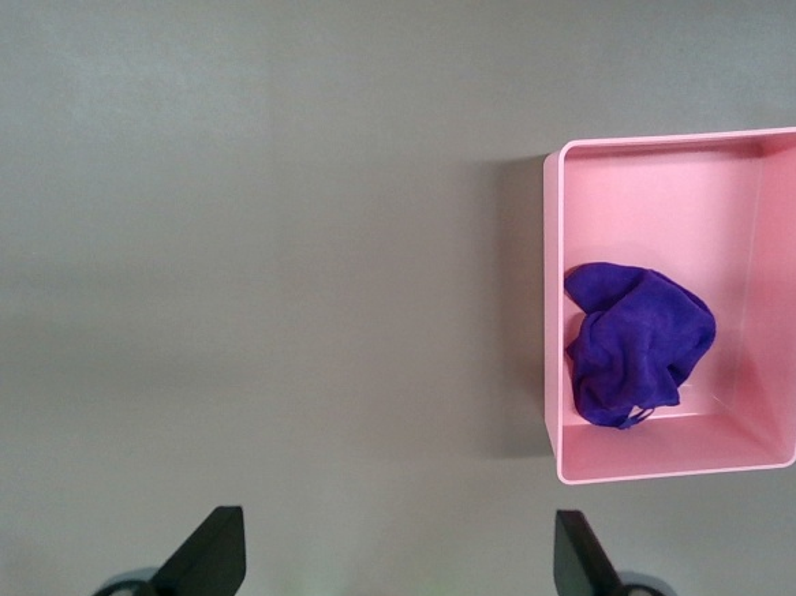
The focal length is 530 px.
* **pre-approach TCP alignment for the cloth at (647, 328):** right 8.9 inches, up 0.7 inches
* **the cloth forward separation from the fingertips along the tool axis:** 14.8 inches
